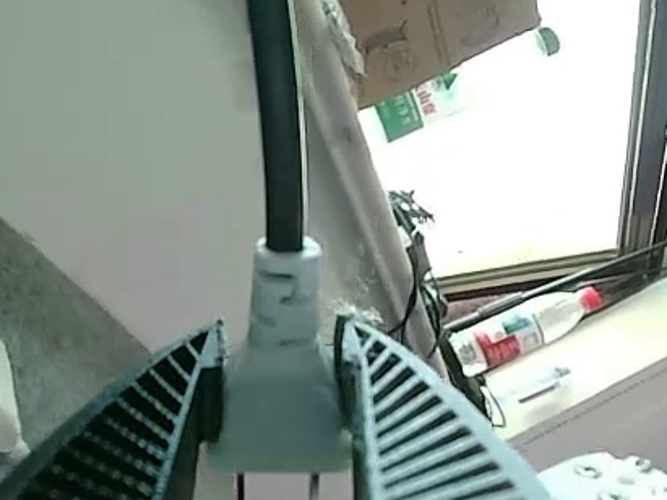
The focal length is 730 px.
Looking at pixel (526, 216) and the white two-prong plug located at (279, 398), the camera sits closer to the white two-prong plug located at (279, 398).
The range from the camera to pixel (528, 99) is 150 cm.
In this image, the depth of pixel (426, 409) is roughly 10 cm.
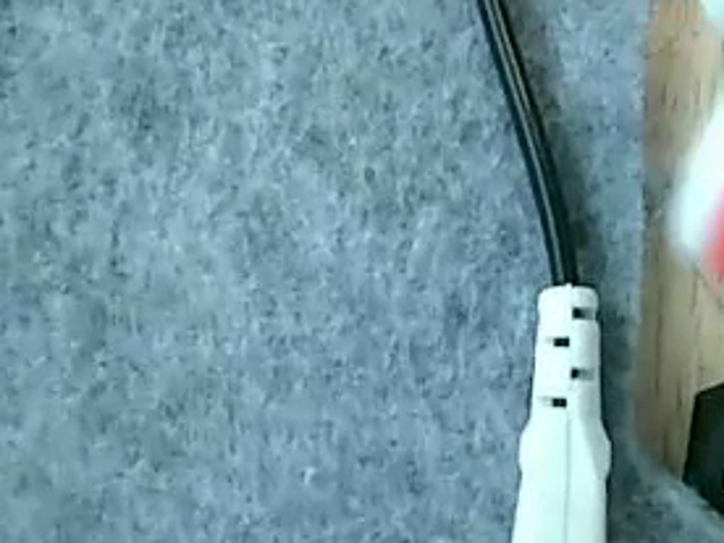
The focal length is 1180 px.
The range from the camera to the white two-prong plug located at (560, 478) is 14 cm.
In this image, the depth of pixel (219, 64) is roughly 15 cm.
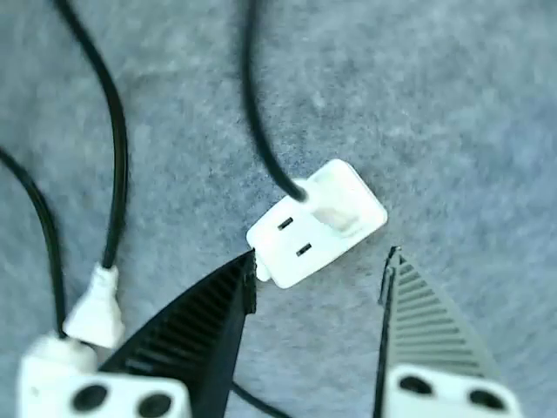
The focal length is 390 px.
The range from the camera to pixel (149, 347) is 9 cm.
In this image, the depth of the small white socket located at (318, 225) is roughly 16 cm.
